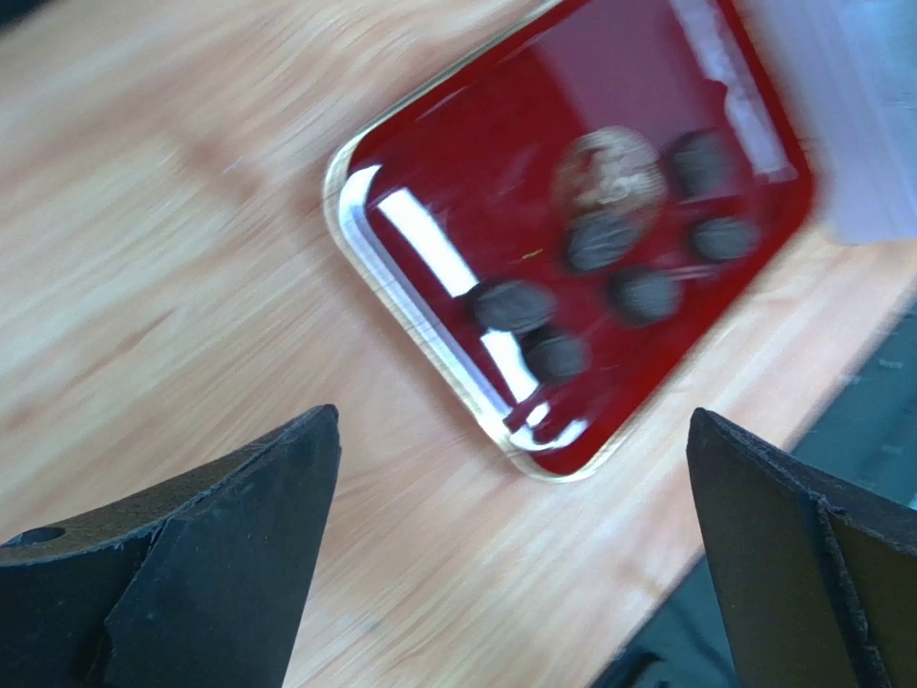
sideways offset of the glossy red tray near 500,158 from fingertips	Left by 0.8 centimeters.
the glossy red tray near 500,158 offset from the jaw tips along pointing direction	15.4 centimeters.
